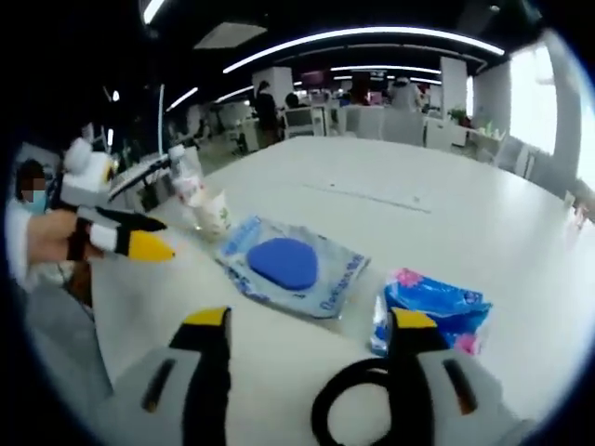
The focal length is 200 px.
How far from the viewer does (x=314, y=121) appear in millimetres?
2564

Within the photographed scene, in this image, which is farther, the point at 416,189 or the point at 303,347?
the point at 416,189

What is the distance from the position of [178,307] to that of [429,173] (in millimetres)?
674

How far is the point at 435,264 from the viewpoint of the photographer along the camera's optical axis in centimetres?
22.7

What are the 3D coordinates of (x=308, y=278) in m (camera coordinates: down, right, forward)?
(0.063, 0.002, 0.229)

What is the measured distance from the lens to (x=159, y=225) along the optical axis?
243 mm

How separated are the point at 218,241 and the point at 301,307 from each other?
213mm

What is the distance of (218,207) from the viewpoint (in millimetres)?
302

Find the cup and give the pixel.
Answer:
[214, 213]

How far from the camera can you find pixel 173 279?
0.257m

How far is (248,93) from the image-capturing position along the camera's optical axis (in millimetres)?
4488

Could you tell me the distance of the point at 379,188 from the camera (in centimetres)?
42.7

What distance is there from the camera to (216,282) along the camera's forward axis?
24.9cm

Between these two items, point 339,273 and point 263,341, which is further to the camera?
point 339,273

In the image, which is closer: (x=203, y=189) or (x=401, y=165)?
(x=203, y=189)

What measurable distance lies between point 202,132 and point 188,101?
1093 mm

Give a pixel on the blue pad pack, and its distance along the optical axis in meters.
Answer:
(287, 264), 0.251 meters

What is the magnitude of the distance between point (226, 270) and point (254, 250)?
53 millimetres

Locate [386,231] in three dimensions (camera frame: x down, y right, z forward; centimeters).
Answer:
(1.0, 13.1, 30.0)

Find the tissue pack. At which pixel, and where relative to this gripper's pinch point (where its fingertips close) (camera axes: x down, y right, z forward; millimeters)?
(432,311), offset (30, 114, 22)
